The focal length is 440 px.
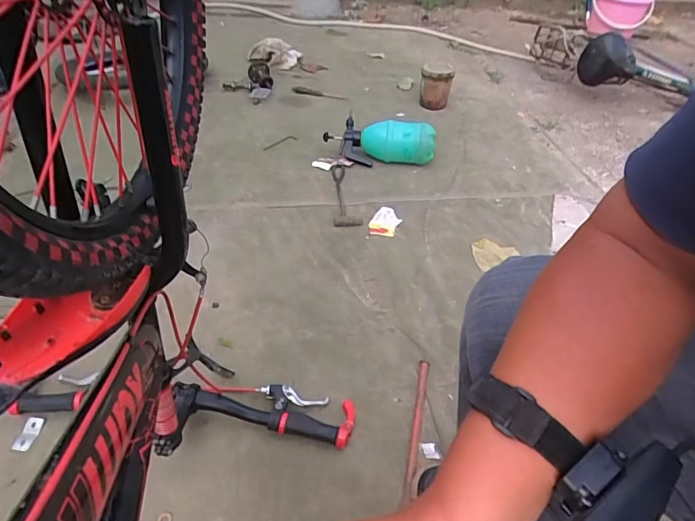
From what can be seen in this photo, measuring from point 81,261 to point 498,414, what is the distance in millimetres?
317

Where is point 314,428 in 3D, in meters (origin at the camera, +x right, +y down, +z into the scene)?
(-0.054, 0.274, 0.716)

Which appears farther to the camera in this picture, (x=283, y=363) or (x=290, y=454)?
(x=283, y=363)

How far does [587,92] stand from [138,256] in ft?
5.870

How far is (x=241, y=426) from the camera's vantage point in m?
0.728

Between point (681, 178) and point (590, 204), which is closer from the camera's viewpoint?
point (681, 178)

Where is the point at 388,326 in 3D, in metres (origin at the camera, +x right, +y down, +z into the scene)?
(0.084, 0.136, 0.902)

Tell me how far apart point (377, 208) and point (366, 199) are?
0.060m

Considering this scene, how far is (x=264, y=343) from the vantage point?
2.845ft

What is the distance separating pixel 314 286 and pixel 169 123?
0.661 m

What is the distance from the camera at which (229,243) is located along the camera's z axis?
1092 mm

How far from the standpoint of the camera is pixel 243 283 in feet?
3.261

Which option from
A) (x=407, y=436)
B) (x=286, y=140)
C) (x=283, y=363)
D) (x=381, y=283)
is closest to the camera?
(x=407, y=436)

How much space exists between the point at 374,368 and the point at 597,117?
1298mm

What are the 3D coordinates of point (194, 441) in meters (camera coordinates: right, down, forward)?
(-0.248, 0.293, 0.712)

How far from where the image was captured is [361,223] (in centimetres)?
115.9

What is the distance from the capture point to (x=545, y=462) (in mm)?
243

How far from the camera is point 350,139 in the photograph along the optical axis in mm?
1373

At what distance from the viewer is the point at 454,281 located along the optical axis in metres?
1.014

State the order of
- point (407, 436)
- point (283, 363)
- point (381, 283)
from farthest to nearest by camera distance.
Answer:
point (381, 283) > point (283, 363) > point (407, 436)

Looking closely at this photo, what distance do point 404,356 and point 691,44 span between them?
7.301 ft

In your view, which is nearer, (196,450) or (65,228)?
(65,228)

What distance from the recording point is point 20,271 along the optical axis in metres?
0.277
